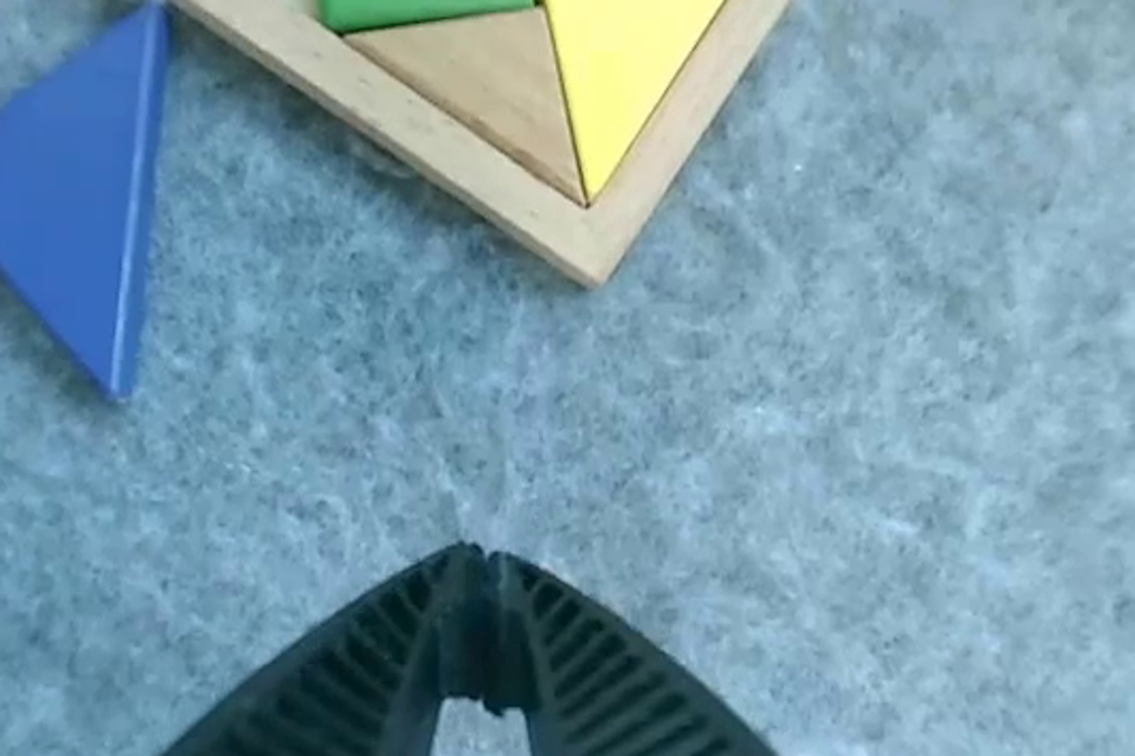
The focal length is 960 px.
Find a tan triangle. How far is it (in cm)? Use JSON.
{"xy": [486, 71], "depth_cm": 16.1}
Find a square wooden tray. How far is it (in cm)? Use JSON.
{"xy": [586, 241], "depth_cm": 16.4}
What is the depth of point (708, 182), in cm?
17.6
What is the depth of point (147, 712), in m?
0.158
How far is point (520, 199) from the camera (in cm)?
16.3
